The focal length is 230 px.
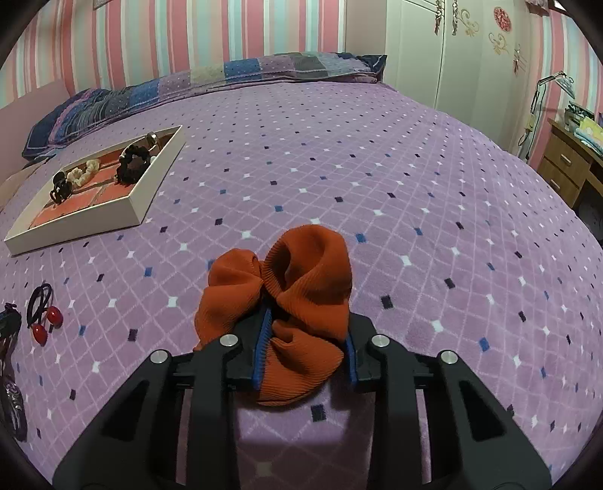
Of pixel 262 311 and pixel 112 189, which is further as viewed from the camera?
pixel 112 189

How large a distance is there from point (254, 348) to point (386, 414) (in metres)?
0.050

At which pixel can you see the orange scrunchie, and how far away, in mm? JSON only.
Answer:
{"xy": [279, 298], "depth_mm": 94}

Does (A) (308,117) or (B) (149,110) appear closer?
(A) (308,117)

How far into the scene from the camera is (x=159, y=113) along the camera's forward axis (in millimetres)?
622

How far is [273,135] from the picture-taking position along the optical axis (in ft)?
1.121

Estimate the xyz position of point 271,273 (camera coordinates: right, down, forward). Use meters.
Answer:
(-0.013, 0.015, 0.105)

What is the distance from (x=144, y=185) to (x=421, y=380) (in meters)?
0.273

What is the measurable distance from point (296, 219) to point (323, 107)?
41.1 centimetres

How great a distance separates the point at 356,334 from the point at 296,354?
2.4 cm

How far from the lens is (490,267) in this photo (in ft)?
0.456

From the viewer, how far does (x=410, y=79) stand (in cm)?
97.0

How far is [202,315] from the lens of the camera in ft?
0.303

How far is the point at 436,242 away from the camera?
6.39 inches

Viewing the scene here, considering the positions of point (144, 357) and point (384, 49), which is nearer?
point (144, 357)

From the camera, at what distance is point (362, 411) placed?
82 mm

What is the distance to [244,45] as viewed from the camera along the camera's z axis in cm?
115.0

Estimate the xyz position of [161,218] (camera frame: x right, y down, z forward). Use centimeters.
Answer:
(-13.5, -2.1, 19.6)
